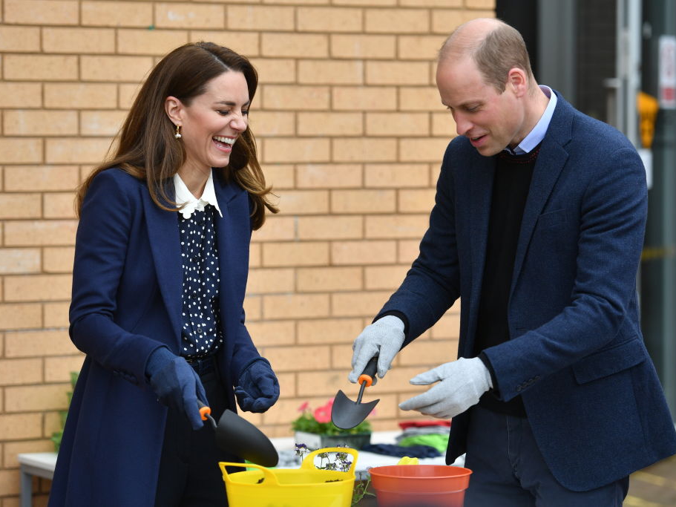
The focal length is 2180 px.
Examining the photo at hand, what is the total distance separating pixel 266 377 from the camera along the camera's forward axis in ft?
16.8

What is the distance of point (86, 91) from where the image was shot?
8.78 metres

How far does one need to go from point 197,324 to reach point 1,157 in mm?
3642

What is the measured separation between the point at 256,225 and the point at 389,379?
390 cm

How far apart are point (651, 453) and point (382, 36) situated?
195 inches

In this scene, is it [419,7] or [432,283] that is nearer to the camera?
[432,283]

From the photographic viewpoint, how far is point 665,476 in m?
12.3

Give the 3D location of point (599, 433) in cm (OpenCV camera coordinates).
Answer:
(57, 39, 474)

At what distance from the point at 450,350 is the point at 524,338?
5312mm

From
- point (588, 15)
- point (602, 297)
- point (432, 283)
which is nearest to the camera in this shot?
point (602, 297)

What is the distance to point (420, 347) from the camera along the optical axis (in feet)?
31.7

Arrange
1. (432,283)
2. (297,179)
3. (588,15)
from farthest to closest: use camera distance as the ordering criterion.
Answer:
(588,15) > (297,179) > (432,283)

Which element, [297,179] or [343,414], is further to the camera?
[297,179]

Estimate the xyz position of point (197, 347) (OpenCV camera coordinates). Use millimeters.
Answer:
(-328, 217, 5059)

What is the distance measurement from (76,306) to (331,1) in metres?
4.64

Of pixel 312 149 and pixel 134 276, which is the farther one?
pixel 312 149

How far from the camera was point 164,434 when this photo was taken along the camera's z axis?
197 inches

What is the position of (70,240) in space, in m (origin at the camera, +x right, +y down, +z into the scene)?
(-1.08, -0.05, 8.78)

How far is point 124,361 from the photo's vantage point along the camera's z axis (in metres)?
4.67

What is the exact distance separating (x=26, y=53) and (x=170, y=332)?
3.88 metres

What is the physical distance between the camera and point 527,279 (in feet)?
15.7

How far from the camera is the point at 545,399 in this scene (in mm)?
4793

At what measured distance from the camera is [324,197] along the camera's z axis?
9398mm
